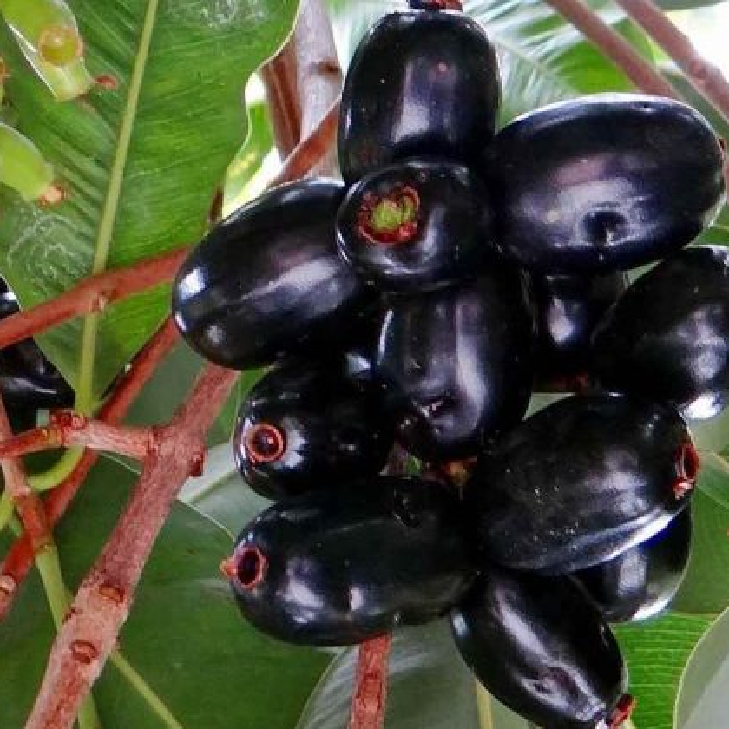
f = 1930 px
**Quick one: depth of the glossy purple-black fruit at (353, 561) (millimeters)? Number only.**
202

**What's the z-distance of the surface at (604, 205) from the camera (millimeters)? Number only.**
202

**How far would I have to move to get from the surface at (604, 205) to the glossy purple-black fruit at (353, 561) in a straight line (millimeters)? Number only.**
45

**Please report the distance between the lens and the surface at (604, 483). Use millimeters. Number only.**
200

